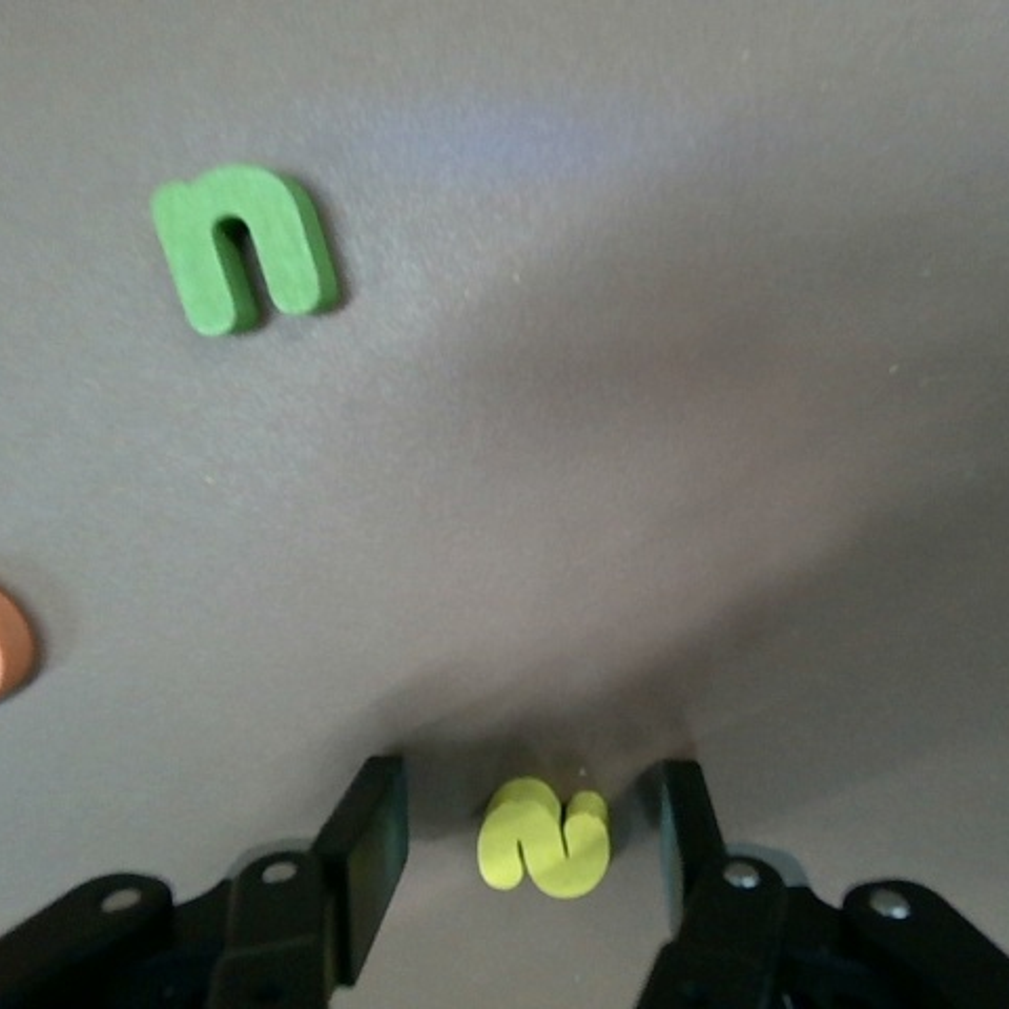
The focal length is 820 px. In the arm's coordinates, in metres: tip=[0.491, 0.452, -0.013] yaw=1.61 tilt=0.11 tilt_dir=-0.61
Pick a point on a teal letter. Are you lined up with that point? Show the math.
Teal letter: at (192, 211)
Going straight down, the gripper lands at: (538, 803)
Error right in the image ≈ -0.050 m
Error up in the image ≈ 0.113 m
Image right, in the arm's axes = (cos(yaw), sin(yaw)) = (cos(1.61), sin(1.61)) = (-0.039, 0.999)
Image up, in the arm's axes = (-sin(yaw), cos(yaw)) = (-0.999, -0.039)
Move = error right * image right + error up * image up = -0.050 * (-0.039, 0.999) + 0.113 * (-0.999, -0.039) = (-0.111, -0.054) m
New position = tip + move = (0.491, 0.452) + (-0.111, -0.054) = (0.380, 0.398) m
Length of the move = sqrt((-0.111)^2 + (-0.054)^2) = 0.123 m
Lined up (within 0.02 m)? 0.123 >= 0.02, so no
